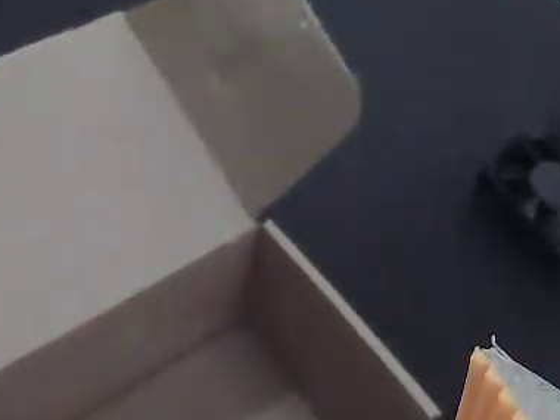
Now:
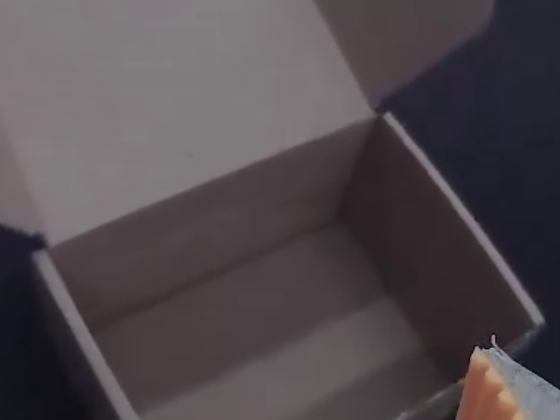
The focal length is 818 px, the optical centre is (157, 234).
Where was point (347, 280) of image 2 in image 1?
[253, 380]
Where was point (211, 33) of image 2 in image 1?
[85, 167]
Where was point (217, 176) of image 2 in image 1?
[103, 310]
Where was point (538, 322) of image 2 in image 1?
[432, 413]
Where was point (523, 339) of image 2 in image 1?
out of view
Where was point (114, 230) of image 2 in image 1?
[10, 372]
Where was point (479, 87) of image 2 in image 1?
[380, 161]
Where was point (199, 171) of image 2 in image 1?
[85, 308]
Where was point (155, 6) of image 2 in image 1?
[29, 148]
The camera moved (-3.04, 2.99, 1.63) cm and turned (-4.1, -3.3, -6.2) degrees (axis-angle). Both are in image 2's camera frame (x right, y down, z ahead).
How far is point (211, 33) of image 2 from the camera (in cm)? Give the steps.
Same point in image 1: (85, 167)
Lens distortion: too large to triangulate
Depth ~ 34.9 cm
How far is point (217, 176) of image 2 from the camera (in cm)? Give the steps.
Same point in image 1: (103, 310)
Lens distortion: small
Without the rotation = (103, 310) rotated by (4.1, 3.3, 6.2) degrees = (146, 248)
Shift in y = 248 - 176 = 72 px
Pixels from centre = 248 - 234 = 14 px
Depth = (focal length * move down - pixels from centre * move ahead) / shift = (818 * 2.99 - 14 * 1.63) / 72 = (2445.82 - 22.82) / 72 = 2423 / 72 = 33.7 cm
